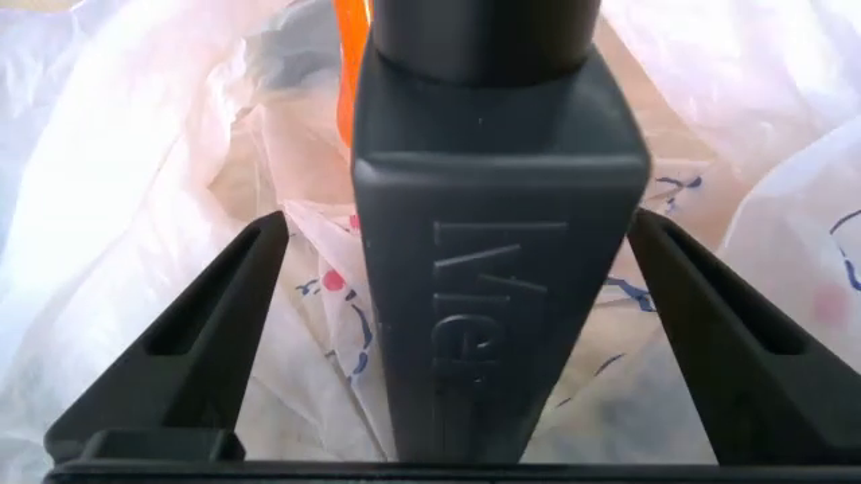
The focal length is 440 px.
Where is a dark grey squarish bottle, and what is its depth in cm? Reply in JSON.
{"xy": [501, 156], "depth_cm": 4.6}
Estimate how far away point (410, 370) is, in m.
0.071
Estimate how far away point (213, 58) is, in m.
0.187
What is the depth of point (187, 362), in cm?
7.2
